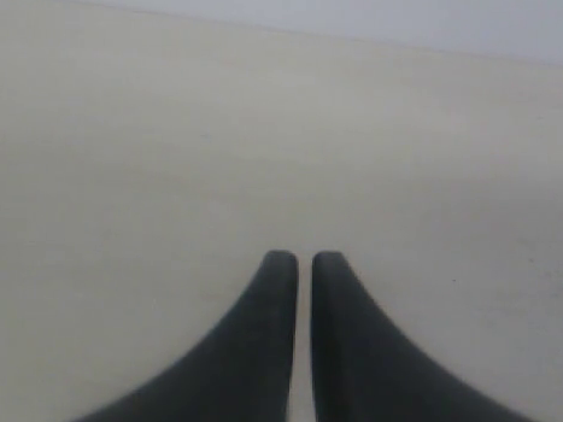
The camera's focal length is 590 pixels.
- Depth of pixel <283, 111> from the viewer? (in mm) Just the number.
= 528
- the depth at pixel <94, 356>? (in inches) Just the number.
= 12.7
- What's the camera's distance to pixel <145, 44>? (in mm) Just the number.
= 606
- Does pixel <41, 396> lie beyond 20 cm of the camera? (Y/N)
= Y
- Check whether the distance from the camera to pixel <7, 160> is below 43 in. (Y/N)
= Y
